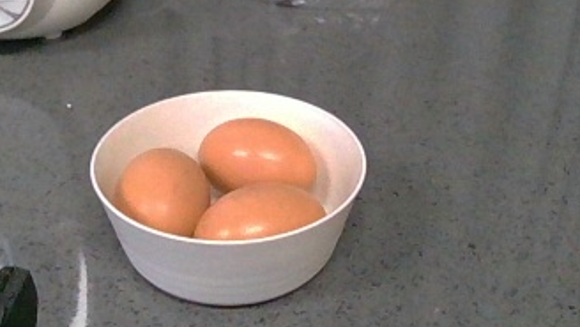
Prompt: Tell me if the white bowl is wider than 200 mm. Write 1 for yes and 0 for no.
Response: 0

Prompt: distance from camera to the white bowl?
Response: Roughly 269 mm from the viewpoint.

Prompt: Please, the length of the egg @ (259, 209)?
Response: It's about 49 mm long.

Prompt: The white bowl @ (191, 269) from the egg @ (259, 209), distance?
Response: The distance is about 35 mm.

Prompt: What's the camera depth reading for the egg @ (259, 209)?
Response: Roughly 276 mm.

